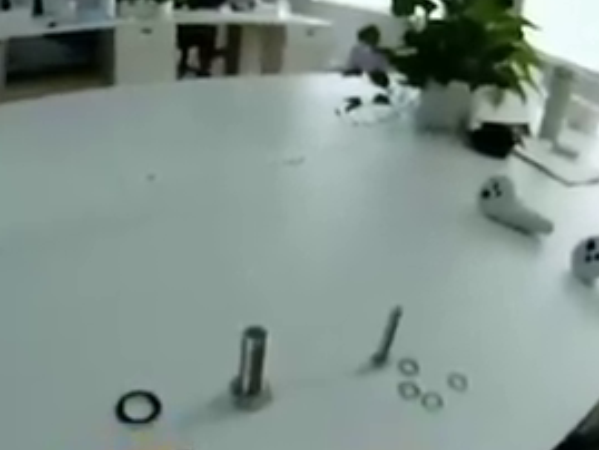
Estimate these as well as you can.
Measured from the camera, the thin threaded stud at [388, 337] is 38.0 centimeters away.
The white table at [67, 246] lies at a distance from the potted plant at [466, 67] of about 84.0 centimeters.
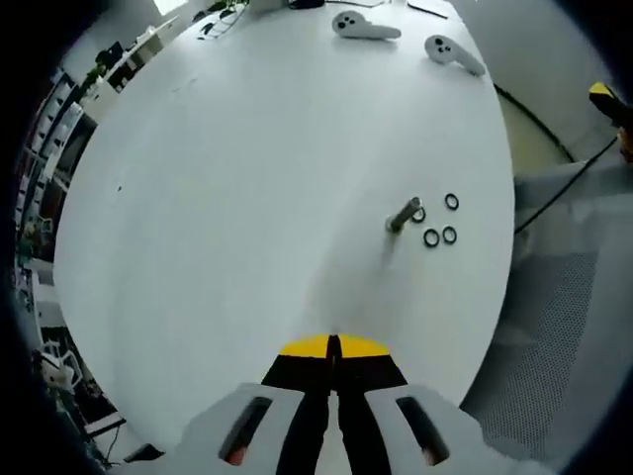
Measured from the camera, the metal stud at [403, 214] is 15.4 centimeters away.
The metal stud at [403, 214] lies at a distance from the white table at [247, 178] of about 16.0 centimeters.
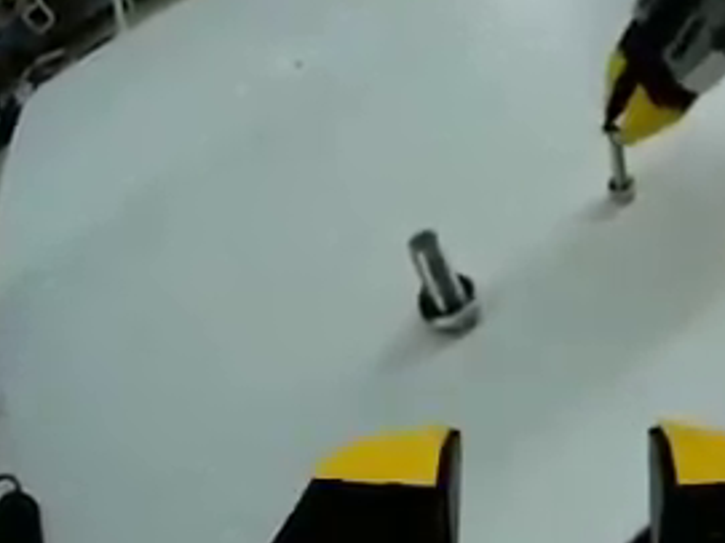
Measured from the camera, the white table at [215, 116] is 63.7 centimeters away.
The surface at [183, 501] lies at a distance from the short threaded stud at [619, 169] of about 36.3 centimeters.
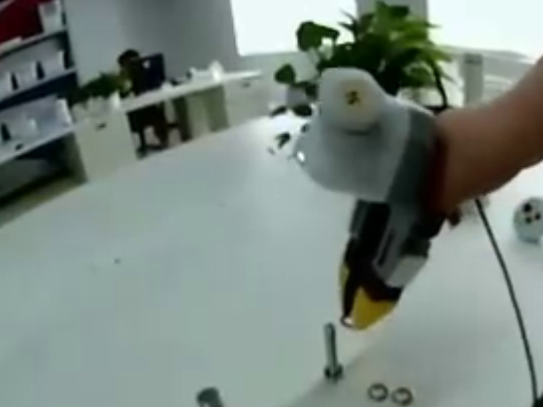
Measured from the camera, the surface at [162, 142] is 423.8 centimeters away.
The plant at [378, 38] lies at a distance from the small threaded stud at [332, 352] of about 84.4 centimeters.
